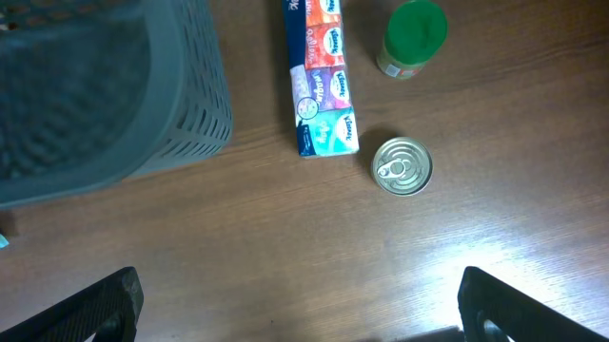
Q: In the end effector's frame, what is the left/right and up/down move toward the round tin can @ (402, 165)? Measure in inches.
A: The alignment correction needed for the round tin can @ (402, 165) in the tool frame is 5.0 in to the right and 3.5 in down.
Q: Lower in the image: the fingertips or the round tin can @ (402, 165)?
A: The fingertips are lower in the image.
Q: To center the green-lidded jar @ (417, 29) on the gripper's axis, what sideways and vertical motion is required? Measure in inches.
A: The gripper should go 5.0 in to the right and 2.8 in up.
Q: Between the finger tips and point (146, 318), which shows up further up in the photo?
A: The finger tips are further up in the photo.
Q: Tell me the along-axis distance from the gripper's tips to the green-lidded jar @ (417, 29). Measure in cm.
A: Roughly 31.0 cm.
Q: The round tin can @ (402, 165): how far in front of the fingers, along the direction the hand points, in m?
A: 0.292 m more.
